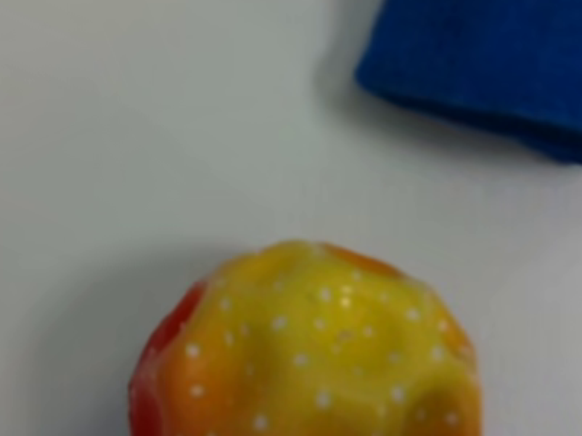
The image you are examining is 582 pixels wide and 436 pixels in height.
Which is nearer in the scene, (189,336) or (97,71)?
(189,336)

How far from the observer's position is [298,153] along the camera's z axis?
0.22 metres

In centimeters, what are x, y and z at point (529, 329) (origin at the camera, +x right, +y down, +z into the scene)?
(5.9, 2.8, 21.9)

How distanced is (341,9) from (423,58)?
40mm

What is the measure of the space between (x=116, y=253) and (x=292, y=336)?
0.246ft

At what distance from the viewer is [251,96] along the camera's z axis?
8.88 inches

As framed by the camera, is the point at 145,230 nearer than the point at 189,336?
No

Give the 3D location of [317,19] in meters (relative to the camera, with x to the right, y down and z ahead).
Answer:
(0.007, -0.051, 0.228)

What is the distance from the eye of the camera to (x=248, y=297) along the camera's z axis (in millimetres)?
167

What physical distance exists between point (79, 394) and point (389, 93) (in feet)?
0.34

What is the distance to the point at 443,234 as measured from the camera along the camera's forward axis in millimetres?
222

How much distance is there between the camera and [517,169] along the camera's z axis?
0.736ft

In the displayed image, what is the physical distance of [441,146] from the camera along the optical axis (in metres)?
0.23

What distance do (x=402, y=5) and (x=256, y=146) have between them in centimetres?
5.0

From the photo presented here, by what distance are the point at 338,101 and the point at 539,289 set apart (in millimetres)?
69

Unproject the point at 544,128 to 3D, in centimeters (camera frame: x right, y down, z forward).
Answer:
(5.8, -2.0, 20.6)

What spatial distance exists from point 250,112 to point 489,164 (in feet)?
0.20

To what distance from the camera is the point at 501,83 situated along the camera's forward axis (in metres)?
0.19

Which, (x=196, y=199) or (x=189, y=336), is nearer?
(x=189, y=336)

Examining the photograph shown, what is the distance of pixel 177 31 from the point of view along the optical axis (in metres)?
0.23

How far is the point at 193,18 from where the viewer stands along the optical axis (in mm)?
228
